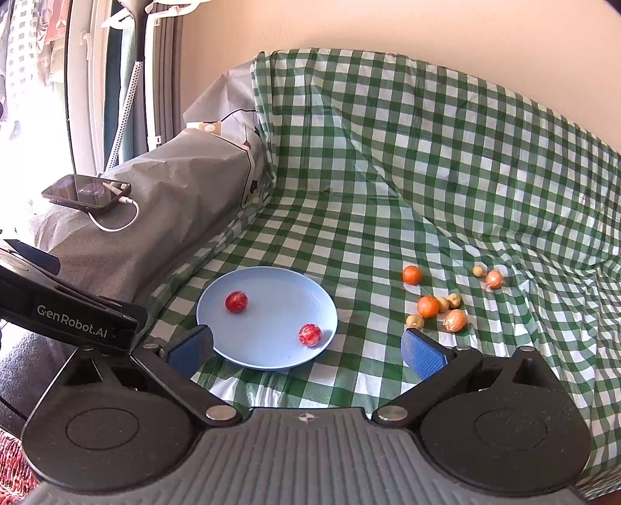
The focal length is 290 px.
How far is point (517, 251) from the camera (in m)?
0.615
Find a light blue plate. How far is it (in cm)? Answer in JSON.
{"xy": [259, 337], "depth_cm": 37.9}
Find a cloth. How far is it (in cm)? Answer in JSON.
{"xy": [399, 162], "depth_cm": 67.8}
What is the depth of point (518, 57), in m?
0.555
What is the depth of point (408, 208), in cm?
63.7
